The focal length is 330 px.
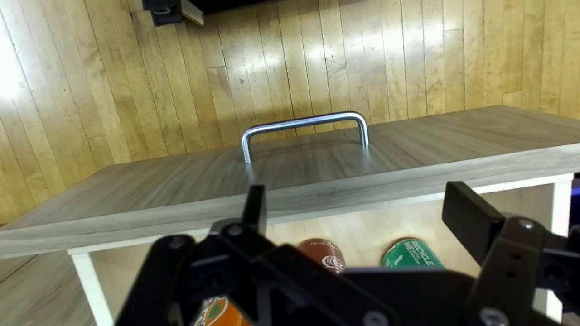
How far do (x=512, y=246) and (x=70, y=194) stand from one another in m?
0.301

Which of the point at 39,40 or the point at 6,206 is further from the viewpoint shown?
the point at 6,206

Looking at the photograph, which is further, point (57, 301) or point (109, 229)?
point (57, 301)

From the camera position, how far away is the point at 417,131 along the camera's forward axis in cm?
29.6

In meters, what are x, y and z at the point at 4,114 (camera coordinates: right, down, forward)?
(-0.864, -0.133, 0.990)

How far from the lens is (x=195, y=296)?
0.343 feet

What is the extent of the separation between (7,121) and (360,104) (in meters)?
1.063

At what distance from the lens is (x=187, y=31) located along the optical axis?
0.940 meters

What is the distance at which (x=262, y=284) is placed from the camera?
0.093m

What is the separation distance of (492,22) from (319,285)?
112.6cm

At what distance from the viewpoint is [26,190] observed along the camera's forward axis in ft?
3.450

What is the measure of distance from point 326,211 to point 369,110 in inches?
33.12

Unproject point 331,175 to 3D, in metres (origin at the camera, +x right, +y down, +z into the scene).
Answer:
(0.026, 0.011, 0.221)

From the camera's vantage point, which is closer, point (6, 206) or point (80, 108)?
point (80, 108)

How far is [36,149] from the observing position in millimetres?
1019

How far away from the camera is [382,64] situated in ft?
3.206

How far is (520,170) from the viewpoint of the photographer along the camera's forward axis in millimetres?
215

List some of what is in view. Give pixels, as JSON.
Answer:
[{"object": "metal handle", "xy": [305, 122]}]
